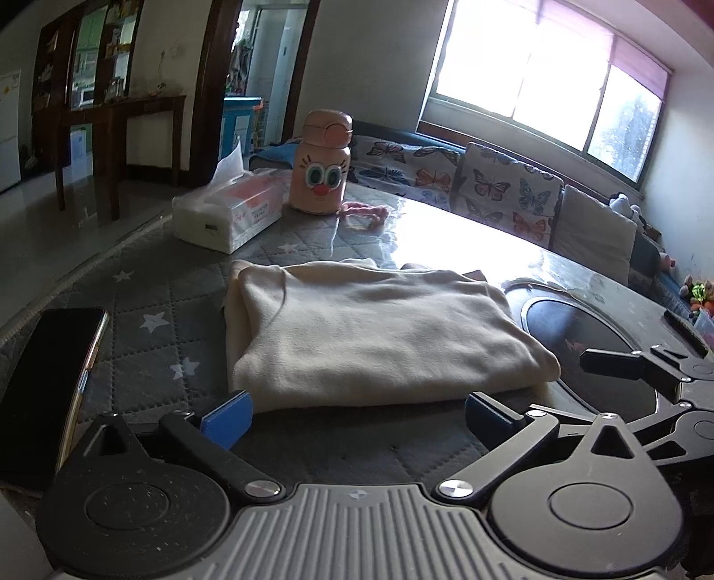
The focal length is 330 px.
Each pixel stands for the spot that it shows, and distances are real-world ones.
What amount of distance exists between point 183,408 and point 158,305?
11.3 centimetres

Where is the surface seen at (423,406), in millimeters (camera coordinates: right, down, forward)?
(45, 66, 230)

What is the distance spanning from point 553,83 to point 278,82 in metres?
3.072

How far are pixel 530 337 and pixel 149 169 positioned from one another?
3081 mm

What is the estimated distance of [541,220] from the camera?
1647 millimetres

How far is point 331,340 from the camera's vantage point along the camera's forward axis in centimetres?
23.1

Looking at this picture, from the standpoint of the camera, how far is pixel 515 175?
159.8cm

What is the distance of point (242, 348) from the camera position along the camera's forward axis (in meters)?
0.222

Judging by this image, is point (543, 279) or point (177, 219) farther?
point (543, 279)

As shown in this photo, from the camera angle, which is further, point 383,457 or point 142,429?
point 383,457

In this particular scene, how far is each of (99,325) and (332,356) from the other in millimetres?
188

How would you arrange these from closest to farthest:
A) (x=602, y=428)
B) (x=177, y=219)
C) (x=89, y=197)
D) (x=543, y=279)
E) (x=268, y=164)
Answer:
(x=602, y=428)
(x=177, y=219)
(x=543, y=279)
(x=268, y=164)
(x=89, y=197)

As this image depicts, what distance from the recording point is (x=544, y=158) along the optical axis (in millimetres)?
2163

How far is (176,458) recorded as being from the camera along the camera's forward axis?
7.5 centimetres

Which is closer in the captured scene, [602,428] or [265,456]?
[602,428]

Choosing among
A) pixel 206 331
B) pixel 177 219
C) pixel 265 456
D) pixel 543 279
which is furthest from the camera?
pixel 543 279

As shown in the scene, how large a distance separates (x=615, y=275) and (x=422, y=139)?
1444 millimetres

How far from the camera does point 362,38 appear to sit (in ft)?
4.963

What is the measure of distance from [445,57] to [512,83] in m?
0.589

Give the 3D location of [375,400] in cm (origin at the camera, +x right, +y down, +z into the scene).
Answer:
(1.0, 5.5, 20.8)

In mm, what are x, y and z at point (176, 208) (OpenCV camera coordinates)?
(-205, -119, 317)

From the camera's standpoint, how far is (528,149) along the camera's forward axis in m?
2.165

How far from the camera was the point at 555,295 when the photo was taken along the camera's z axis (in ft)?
1.475
